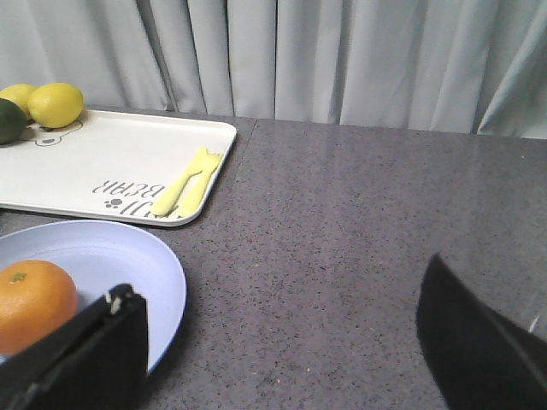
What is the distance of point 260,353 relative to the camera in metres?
0.345

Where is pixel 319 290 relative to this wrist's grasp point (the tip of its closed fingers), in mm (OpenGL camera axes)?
(43, -60, -286)

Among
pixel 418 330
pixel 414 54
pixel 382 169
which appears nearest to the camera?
pixel 418 330

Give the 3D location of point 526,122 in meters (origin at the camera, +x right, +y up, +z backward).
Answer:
(0.421, 0.119, -0.699)

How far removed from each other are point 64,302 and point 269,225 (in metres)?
0.228

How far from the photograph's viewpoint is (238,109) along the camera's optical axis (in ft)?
2.427

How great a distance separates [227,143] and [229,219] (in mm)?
183

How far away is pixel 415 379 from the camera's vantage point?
1.085 feet

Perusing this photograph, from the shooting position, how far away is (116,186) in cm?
53.4

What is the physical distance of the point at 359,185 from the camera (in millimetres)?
561

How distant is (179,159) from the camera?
0.595m

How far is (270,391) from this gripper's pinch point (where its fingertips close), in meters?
0.234

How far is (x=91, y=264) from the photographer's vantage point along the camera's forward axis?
16.35 inches

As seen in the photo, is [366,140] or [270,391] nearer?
[270,391]

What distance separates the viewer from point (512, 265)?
442mm

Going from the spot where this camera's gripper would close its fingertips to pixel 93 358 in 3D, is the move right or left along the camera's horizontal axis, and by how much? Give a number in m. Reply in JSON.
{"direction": "left", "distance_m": 0.040}

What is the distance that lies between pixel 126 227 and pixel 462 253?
354 mm

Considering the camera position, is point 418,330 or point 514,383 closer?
point 514,383

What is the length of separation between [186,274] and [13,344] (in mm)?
155

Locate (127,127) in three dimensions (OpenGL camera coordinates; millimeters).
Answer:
(-227, 107, -672)

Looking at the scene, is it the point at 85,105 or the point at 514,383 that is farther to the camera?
the point at 85,105

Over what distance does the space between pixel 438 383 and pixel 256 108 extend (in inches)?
26.01

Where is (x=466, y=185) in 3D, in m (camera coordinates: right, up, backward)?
(0.262, 0.013, -0.569)

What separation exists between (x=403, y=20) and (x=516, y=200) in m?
0.294

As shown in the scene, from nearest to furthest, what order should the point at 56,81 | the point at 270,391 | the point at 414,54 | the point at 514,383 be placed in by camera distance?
the point at 514,383
the point at 270,391
the point at 414,54
the point at 56,81

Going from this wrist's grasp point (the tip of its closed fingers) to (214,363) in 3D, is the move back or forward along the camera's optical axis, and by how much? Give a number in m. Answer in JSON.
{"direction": "forward", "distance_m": 0.221}

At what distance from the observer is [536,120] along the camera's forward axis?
0.692 metres
